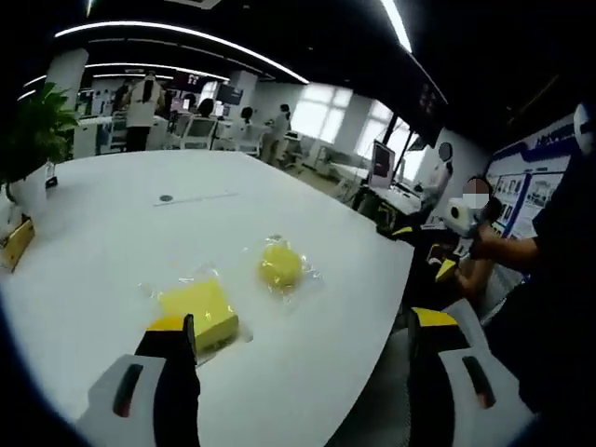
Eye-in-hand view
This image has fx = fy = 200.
Prompt: The spot at pixel (238, 83) is how far from the camera?
Options: 2.40 meters | 9.68 meters | 4.82 meters | 19.47 meters
Response: 4.82 meters

Prompt: The spot at pixel (468, 242) to the spot at pixel (245, 99), how far?
Options: 6.78 meters | 12.12 meters | 21.69 meters
Response: 6.78 meters

Prompt: does the spot at pixel (254, 105) sit further than 3 meters away from the lens
Options: No | Yes
Response: Yes

